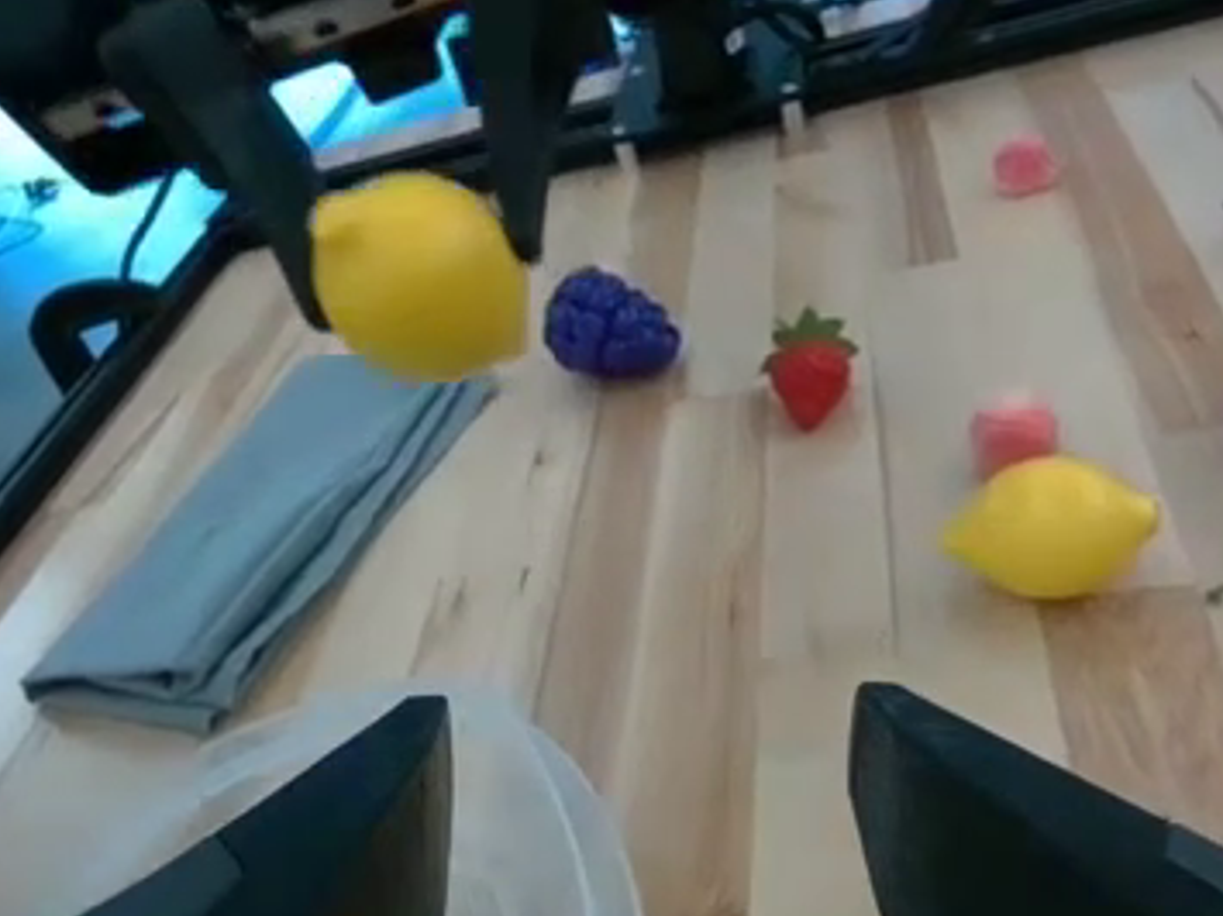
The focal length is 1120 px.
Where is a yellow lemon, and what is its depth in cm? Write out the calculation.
Pixel: (418, 273)
Opposite edges: (315, 277), (525, 277)
Span in pixels = 525 - 315 = 210 px
Actual span: about 4.5 cm
Depth = focal length * actual span / span in pixels = 1120 * 4.5 / 210 = 24.0 cm
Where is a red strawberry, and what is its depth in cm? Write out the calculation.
Pixel: (811, 363)
Opposite edges: (790, 324), (836, 408)
Span in pixels = sqrt((836 - 790)^2 + (408 - 324)^2) = 96 px
Actual span: about 4.0 cm
Depth = focal length * actual span / span in pixels = 1120 * 4.0 / 96 = 46.7 cm
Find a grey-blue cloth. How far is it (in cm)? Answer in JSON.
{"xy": [160, 659], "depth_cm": 43.3}
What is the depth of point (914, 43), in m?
0.67
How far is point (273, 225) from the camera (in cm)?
25.8
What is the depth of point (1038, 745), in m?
0.32
